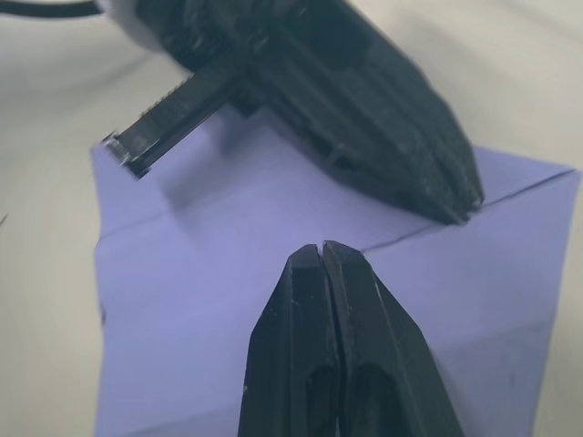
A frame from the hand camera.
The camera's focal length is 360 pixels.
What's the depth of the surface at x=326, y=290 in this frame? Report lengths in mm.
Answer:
It's roughly 72 millimetres from the lens.
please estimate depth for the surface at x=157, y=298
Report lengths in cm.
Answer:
10.8 centimetres.
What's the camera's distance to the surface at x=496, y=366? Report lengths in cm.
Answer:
Close to 8.4 centimetres.
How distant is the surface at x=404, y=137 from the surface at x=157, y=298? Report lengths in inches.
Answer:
Around 3.3 inches, point to point.
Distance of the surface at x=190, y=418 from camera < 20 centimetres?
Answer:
yes
